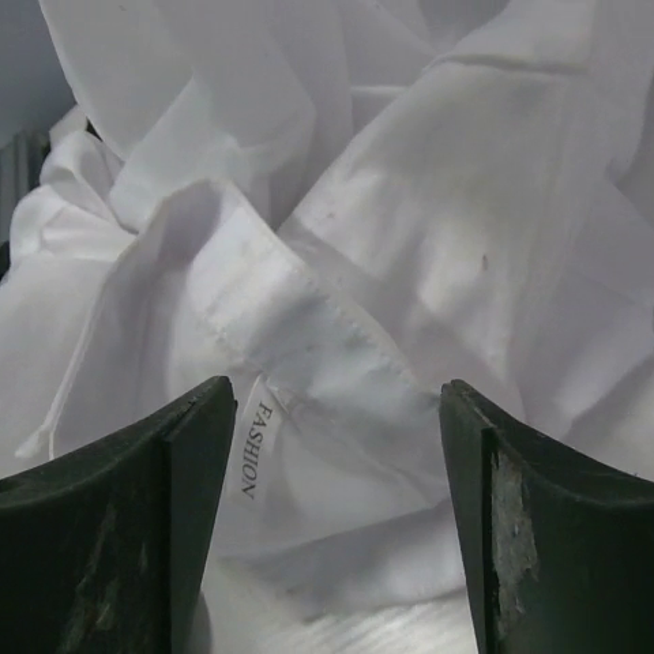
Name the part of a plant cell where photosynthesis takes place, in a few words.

The chloroplast

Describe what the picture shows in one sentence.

Two dark gripper fingers are held over crumpled white fabric that has a small tag reading "FASHION".

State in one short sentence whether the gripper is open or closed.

The gripper is open.

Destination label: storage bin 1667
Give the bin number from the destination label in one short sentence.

The bin number is 1667.

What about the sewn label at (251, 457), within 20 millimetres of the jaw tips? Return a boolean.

false

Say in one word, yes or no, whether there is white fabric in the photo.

Yes

